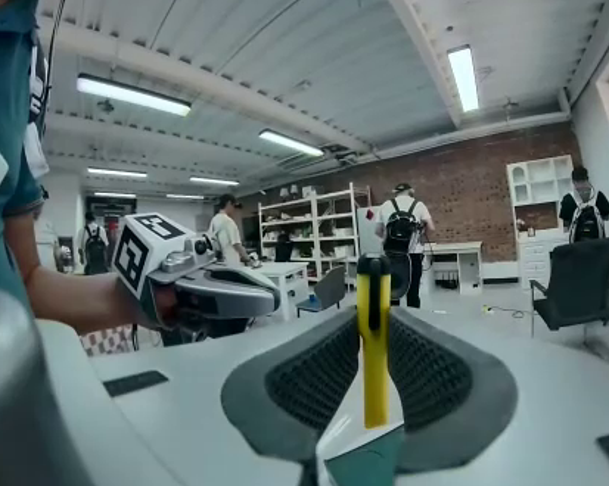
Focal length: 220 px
From this vantage point, how far off is the spot at (214, 64), in metres? Format: JSON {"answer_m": 2.07}
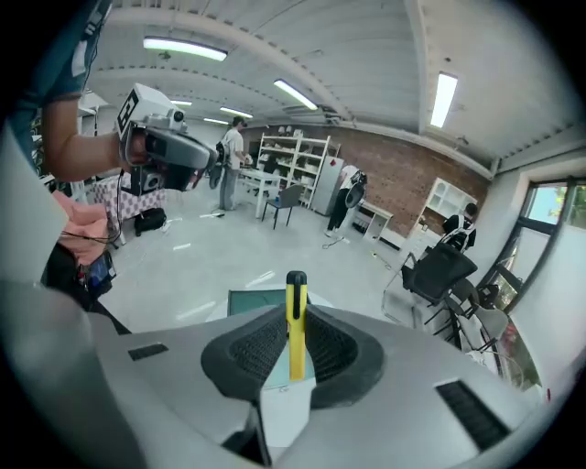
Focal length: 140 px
From this vantage point, how far off is the spot at (354, 226), in metres? Format: JSON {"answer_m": 4.01}
